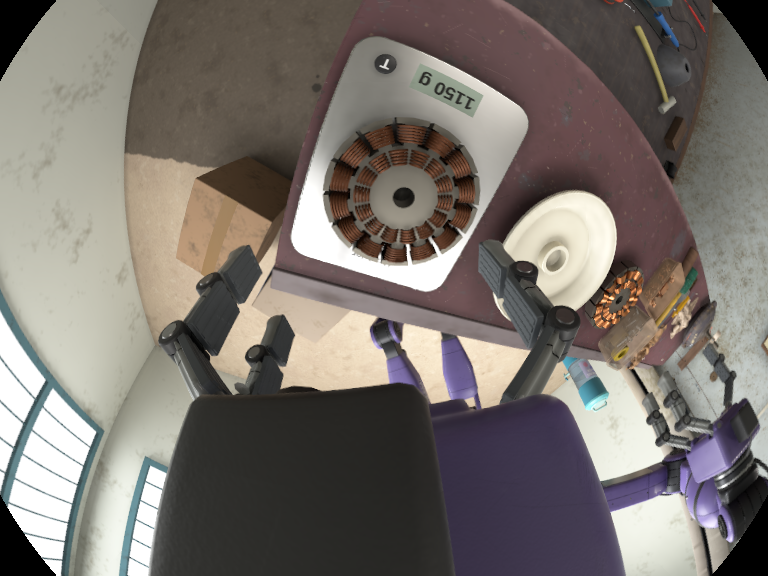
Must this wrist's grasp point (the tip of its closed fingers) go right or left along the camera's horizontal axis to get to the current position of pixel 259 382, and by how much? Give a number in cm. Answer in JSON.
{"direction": "left", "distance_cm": 6.0}

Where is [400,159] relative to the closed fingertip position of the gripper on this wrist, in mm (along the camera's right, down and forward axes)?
(19, -88, 25)

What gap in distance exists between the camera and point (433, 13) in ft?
0.45

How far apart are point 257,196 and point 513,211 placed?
0.79 meters

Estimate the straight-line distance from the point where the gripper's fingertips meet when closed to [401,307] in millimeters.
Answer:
172

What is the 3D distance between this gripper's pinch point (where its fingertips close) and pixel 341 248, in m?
0.11

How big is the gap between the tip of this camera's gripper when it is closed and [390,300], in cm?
16.2

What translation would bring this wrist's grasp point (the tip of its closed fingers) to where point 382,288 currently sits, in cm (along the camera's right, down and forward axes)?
(0.5, 0.8, 15.5)

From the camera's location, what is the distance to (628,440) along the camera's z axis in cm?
125.7

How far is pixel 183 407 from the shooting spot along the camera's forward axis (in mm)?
1414

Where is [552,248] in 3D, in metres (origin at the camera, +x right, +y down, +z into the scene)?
(0.199, -0.047, 0.265)

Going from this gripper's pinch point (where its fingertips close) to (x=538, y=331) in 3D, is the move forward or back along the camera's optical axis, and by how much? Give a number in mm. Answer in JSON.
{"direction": "back", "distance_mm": 59}

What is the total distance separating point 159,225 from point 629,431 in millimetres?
3695

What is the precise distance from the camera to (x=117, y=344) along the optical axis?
109.5 cm

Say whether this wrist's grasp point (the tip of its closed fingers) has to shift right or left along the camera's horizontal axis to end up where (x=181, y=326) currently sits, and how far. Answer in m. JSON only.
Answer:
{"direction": "left", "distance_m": 0.073}

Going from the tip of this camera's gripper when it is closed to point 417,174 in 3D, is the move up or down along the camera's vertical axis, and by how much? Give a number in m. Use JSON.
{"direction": "up", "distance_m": 0.081}

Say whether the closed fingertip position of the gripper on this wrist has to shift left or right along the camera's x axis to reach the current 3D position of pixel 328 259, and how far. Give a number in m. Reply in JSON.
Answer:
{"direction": "left", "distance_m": 0.050}

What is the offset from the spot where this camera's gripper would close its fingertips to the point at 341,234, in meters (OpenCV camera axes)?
(-0.029, -0.038, 0.065)

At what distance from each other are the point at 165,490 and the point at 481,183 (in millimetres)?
263

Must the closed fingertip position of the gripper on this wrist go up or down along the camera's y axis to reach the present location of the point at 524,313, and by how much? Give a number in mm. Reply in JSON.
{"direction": "down", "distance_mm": 19}
